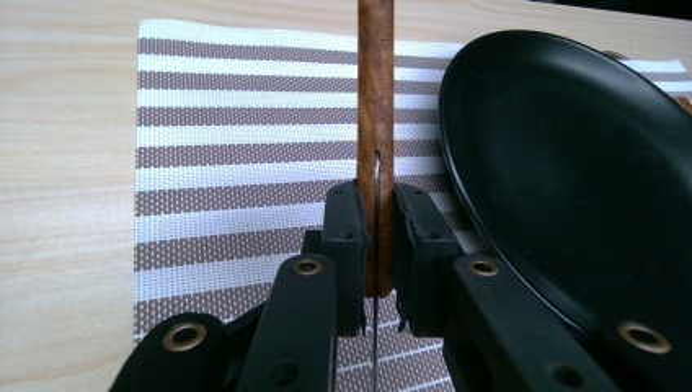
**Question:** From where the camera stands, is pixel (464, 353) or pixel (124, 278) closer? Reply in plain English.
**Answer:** The nearer to the camera, of pixel (464, 353) and pixel (124, 278), is pixel (464, 353).

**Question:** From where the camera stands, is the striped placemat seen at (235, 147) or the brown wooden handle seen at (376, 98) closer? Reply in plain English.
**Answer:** The nearer to the camera, of the striped placemat seen at (235, 147) and the brown wooden handle seen at (376, 98), is the brown wooden handle.

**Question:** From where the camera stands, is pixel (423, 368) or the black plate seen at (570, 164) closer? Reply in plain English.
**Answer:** The nearer to the camera, of pixel (423, 368) and the black plate seen at (570, 164), is pixel (423, 368).

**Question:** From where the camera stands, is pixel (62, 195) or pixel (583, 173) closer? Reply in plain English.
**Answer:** The nearer to the camera, of pixel (62, 195) and pixel (583, 173), is pixel (62, 195).

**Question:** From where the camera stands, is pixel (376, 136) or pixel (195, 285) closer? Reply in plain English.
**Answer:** The nearer to the camera, of pixel (376, 136) and pixel (195, 285), is pixel (376, 136).

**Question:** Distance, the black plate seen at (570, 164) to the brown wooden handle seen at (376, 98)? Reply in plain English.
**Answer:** The brown wooden handle seen at (376, 98) lies at a distance from the black plate seen at (570, 164) of about 0.175 m.

